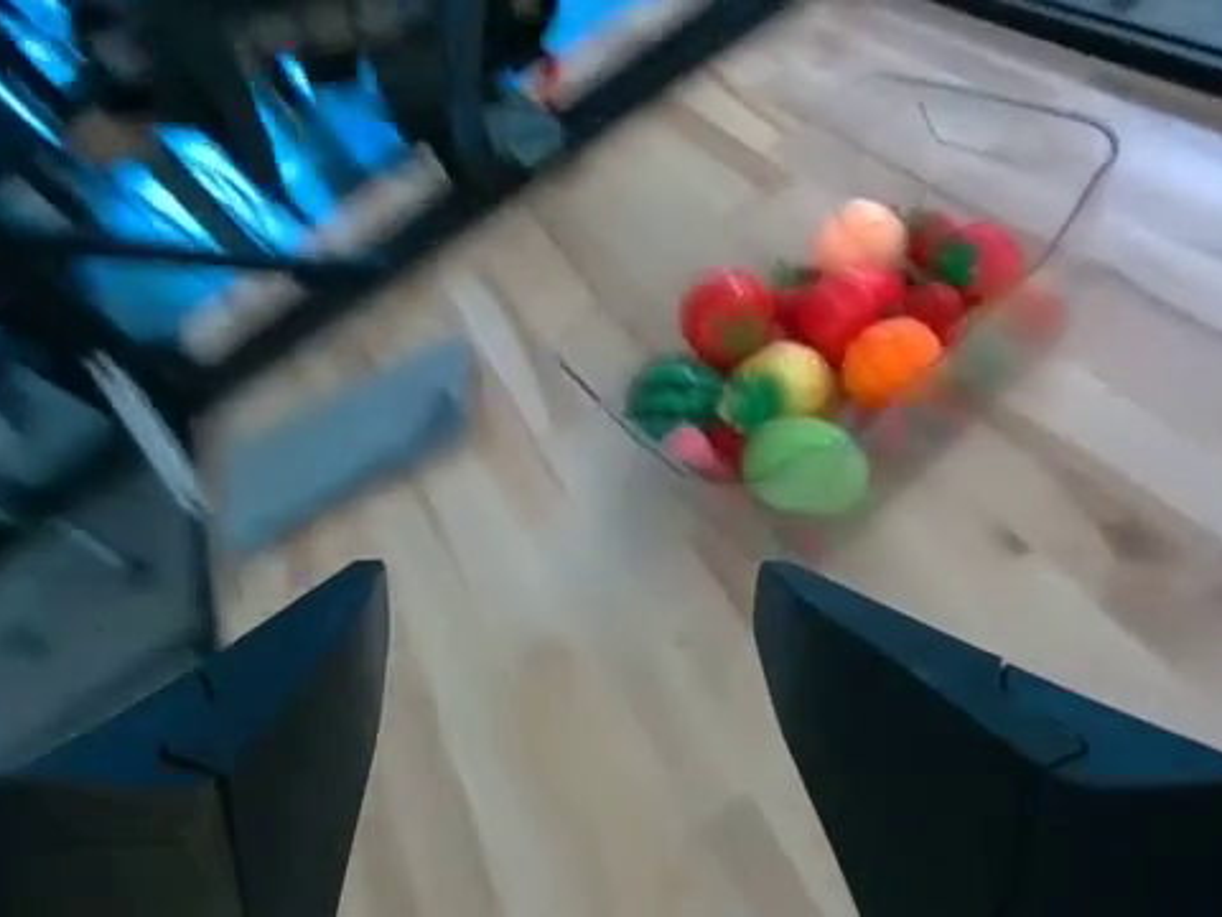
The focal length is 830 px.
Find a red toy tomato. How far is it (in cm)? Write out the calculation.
Pixel: (726, 317)
Edges: (687, 342), (767, 288)
Apparent size = sqrt((767 - 687)^2 + (342 - 288)^2) = 97 px
Physical size ≈ 5.6 cm
Distance from the camera = focal length * physical size / apparent size = 830 * 5.6 / 97 = 47.9 cm
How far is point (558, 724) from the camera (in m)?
0.449
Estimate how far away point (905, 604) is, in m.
0.402
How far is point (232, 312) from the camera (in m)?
0.890
